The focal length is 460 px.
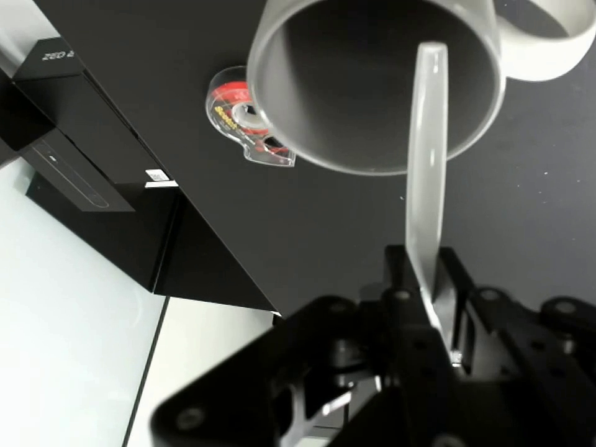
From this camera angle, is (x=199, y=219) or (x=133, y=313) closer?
(x=133, y=313)

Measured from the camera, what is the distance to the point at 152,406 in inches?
46.66

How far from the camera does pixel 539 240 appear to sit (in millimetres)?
458

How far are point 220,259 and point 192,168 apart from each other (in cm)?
75.1

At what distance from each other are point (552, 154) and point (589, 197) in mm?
75

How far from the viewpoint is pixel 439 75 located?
0.141 meters

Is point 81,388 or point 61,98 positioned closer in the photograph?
point 61,98

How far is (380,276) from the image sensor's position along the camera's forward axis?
0.586 metres

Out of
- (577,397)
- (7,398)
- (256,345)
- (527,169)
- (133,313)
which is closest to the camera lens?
(577,397)

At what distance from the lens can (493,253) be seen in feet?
1.624

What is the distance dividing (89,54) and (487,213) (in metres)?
0.357

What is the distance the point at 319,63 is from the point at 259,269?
441 millimetres

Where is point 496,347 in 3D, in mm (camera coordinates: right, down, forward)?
(46, 28, 101)

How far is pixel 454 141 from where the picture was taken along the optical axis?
0.544ft

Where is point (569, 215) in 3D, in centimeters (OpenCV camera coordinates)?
(25.7, -0.7, 41.0)

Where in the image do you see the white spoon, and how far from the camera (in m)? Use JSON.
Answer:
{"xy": [428, 155], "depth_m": 0.148}

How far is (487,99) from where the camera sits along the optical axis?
0.148m

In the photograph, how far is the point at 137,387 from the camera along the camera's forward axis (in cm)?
116.3
